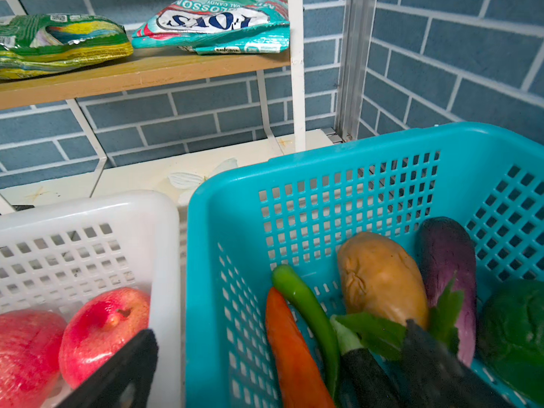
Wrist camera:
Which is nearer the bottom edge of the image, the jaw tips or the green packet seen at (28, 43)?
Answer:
the jaw tips
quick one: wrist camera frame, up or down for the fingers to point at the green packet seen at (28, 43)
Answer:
up
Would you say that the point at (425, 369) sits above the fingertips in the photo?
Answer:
no
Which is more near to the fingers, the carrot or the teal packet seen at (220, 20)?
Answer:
carrot
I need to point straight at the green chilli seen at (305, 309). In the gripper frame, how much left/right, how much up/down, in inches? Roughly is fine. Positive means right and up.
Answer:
1, -3
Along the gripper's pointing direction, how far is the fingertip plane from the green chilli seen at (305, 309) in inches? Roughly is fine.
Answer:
3
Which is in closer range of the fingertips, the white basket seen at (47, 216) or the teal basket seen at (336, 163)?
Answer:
teal basket
